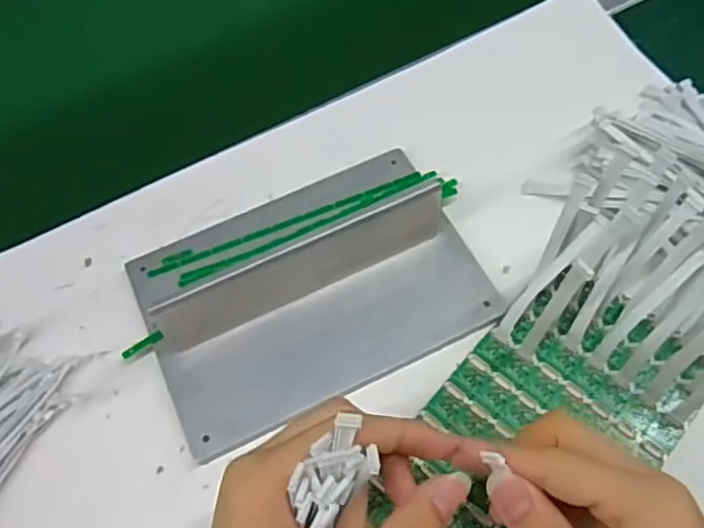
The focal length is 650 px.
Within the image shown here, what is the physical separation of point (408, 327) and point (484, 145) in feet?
0.516

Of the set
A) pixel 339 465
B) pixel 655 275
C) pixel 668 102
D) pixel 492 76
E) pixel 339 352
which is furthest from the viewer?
pixel 492 76

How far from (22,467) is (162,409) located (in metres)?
0.078

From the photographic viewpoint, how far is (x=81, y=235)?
43.0 cm

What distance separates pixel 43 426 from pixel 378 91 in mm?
311

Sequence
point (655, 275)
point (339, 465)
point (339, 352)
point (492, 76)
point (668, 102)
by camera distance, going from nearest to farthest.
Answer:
point (339, 465)
point (655, 275)
point (339, 352)
point (668, 102)
point (492, 76)

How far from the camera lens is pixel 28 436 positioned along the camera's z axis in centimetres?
36.1

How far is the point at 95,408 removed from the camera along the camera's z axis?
375 mm

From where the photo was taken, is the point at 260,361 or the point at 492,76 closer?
the point at 260,361

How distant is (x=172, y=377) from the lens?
0.375 metres

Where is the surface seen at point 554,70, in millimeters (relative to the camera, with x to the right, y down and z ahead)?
(153, -147, 493)

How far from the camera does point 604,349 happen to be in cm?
35.6

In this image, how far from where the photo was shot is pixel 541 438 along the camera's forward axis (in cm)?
28.0

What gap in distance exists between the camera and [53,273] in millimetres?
420

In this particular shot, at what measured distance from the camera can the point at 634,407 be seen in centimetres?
35.3

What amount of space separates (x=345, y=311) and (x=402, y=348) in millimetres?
41

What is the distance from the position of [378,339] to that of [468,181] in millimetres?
138

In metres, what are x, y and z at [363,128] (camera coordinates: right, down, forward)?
(0.008, -0.096, 0.464)

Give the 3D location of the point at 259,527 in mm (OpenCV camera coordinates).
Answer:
(-34, 98, 242)

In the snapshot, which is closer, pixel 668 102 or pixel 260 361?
pixel 260 361

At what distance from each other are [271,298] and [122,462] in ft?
0.399

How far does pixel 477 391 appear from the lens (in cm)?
35.9
